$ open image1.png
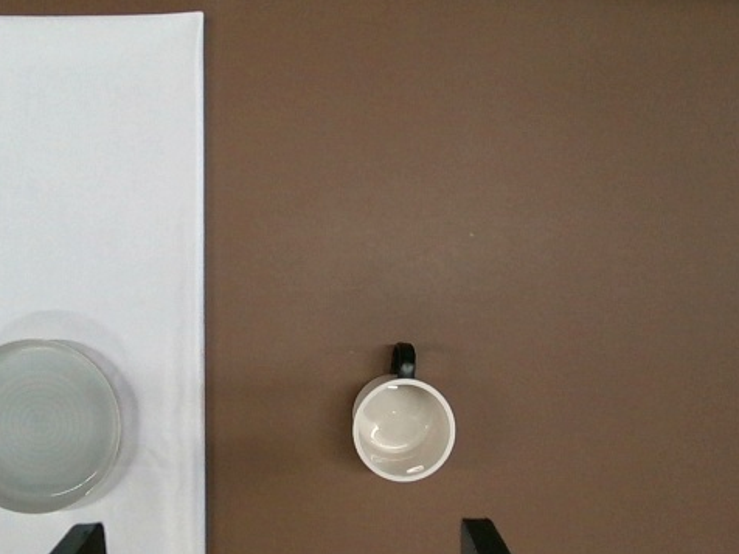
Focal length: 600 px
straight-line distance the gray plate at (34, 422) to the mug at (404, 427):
0.391 meters
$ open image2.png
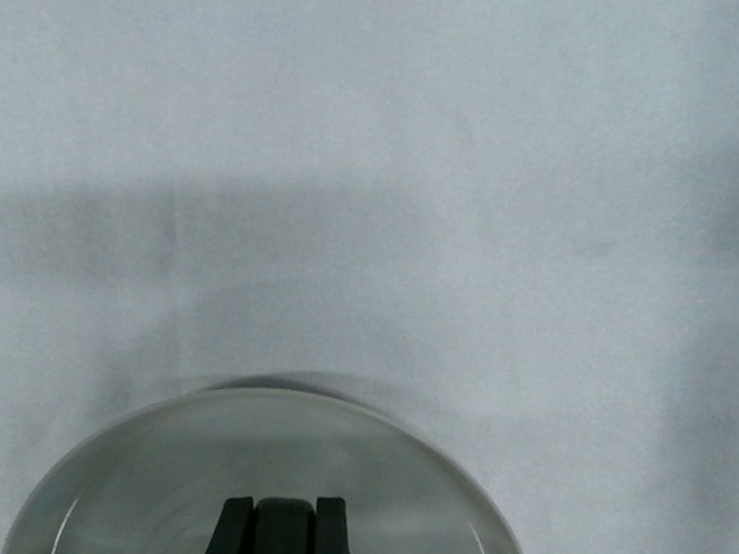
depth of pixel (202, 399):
0.179 meters
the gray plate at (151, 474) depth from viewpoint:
0.181 meters
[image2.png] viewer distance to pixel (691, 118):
0.187 meters
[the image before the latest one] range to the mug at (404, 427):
0.630 meters
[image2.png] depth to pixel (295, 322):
0.193 meters
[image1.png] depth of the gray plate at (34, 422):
0.601 meters
